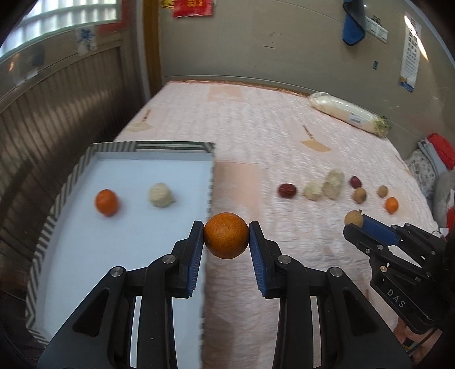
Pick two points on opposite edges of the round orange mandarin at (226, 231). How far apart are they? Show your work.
Real size ≈ 3.2 cm
Edge pixels: (226, 212), (226, 259)
Size in pixels = 259 - 212 = 47 px
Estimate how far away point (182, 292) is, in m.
0.066
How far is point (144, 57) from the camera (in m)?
0.489
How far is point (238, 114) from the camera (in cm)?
38.7
